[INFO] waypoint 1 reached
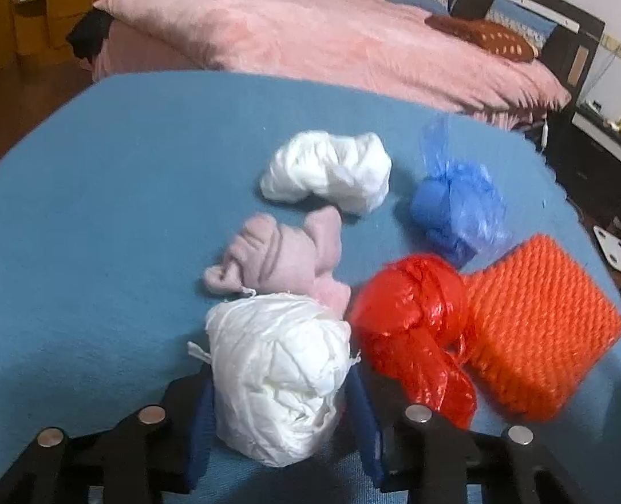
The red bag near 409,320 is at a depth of 12.8 cm.
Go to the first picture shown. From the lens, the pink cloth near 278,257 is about 13.9 cm away.
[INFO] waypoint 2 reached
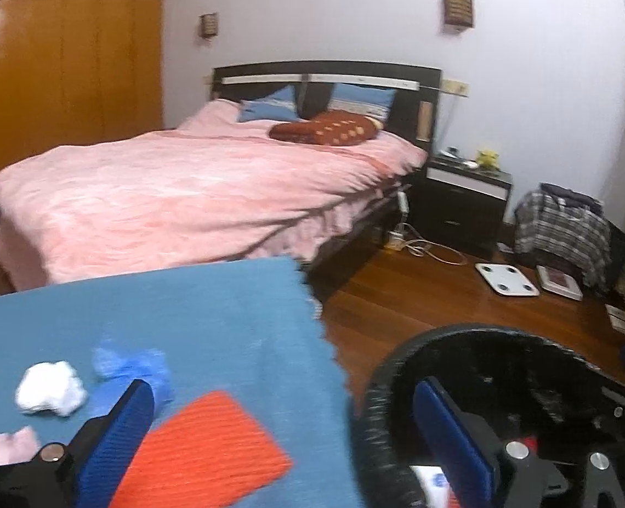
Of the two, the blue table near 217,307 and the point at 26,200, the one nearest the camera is the blue table near 217,307.
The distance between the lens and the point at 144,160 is 116.9 cm.
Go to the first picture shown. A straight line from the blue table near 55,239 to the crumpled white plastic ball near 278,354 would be 16.4 cm long.
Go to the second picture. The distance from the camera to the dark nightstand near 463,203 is 166.8 cm.
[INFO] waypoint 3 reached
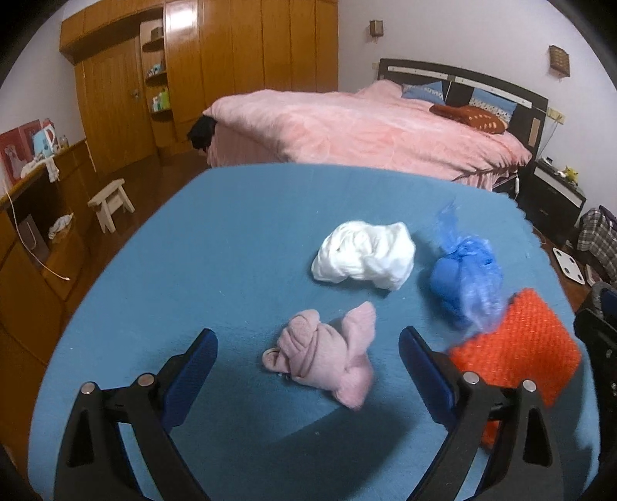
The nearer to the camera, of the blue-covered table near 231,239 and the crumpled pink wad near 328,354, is the crumpled pink wad.
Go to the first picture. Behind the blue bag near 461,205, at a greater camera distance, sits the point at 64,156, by 3.7 cm.
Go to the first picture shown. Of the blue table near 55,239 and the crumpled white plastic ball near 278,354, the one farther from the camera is the blue table.
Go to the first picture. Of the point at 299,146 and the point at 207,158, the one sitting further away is the point at 207,158.
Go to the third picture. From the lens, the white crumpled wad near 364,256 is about 16.3 cm away.
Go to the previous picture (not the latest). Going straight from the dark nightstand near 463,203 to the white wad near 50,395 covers 183.9 cm.
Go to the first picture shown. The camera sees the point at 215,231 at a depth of 19.3 cm.
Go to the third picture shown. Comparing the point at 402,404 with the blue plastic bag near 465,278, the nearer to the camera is the point at 402,404.
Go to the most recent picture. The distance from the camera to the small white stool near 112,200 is 114.3 cm.
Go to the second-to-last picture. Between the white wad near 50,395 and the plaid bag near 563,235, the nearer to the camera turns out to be the white wad.
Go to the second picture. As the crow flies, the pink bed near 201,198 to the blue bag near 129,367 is 56.8 cm.
